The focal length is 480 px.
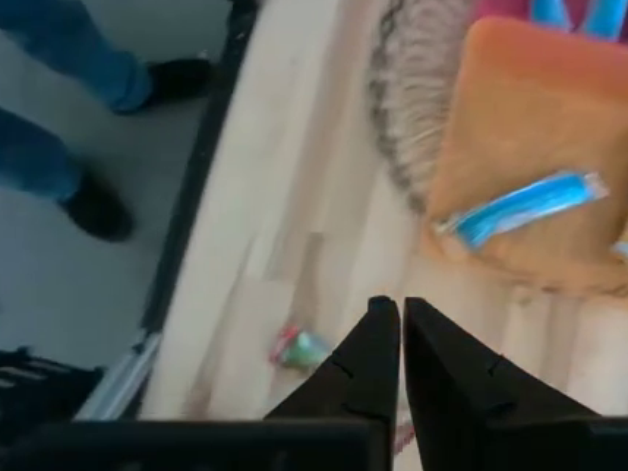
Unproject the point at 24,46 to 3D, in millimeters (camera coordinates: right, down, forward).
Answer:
(-544, -358, 961)

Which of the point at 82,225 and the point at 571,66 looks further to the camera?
the point at 82,225

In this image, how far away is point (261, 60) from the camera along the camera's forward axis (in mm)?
427

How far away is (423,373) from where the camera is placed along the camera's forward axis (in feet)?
0.274

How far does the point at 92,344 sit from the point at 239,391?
101.1 cm

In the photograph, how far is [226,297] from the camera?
40.3cm

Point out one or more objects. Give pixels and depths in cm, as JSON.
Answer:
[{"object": "tan-green bars", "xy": [294, 345], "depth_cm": 37.9}]

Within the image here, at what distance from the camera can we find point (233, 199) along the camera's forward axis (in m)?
0.414

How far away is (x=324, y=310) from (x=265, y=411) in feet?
0.306

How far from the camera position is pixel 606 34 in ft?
1.206

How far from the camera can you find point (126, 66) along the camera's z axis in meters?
1.150

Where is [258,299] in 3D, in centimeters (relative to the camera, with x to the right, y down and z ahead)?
(-4.5, 5.3, 40.1)

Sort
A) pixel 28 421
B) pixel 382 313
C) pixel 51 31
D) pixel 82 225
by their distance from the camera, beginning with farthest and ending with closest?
1. pixel 82 225
2. pixel 51 31
3. pixel 28 421
4. pixel 382 313

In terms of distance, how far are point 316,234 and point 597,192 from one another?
0.229 metres

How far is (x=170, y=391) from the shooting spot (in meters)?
0.398

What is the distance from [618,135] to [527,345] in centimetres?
19.7

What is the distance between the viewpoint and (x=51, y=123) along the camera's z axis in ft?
4.390

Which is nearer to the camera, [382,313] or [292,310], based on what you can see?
[382,313]
